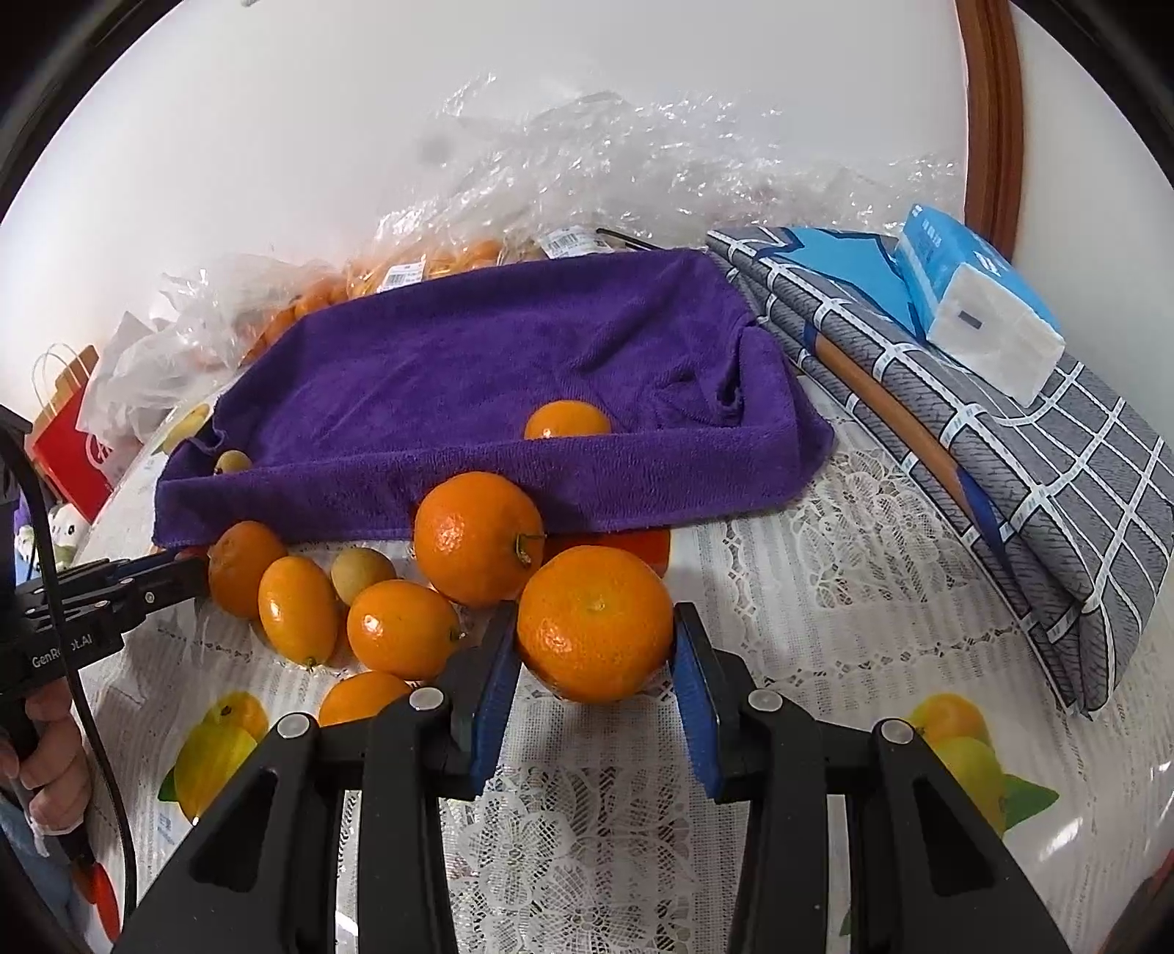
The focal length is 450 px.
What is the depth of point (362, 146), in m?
0.328
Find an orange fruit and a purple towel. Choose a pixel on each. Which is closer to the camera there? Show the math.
Orange fruit: at (596, 610), depth ≈ 10.1 cm
Purple towel: at (376, 398), depth ≈ 24.3 cm
Comparison: 10.1 < 24.3
Closer: orange fruit
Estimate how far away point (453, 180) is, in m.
0.355
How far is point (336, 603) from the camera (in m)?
0.139
